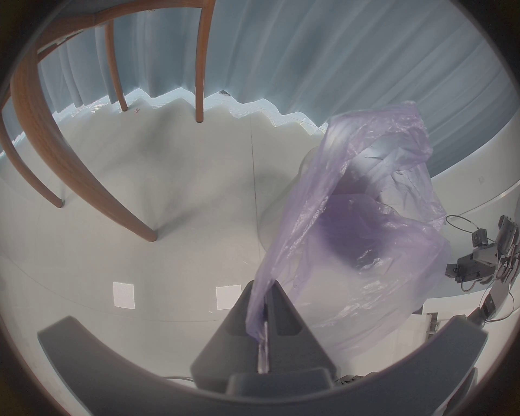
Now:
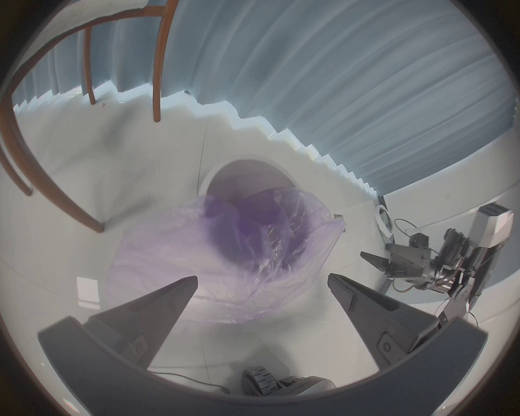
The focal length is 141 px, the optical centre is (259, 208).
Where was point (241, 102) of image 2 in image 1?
[282, 98]
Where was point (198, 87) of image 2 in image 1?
[237, 85]
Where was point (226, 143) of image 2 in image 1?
[272, 140]
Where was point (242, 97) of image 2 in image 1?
[282, 92]
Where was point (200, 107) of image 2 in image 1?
[240, 107]
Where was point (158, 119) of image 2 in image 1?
[200, 120]
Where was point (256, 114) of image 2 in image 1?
[295, 110]
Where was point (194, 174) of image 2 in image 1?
[249, 173]
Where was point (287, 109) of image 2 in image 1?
[326, 102]
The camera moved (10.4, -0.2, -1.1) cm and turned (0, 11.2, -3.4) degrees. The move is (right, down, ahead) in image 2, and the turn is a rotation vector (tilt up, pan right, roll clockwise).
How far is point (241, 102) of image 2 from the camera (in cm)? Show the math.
In image 1: (282, 98)
Lens distortion: too large to triangulate
Estimated depth ≈ 54.0 cm
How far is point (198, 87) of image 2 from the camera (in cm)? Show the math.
In image 1: (237, 85)
Lens distortion: too large to triangulate
Estimated depth ≈ 43.1 cm
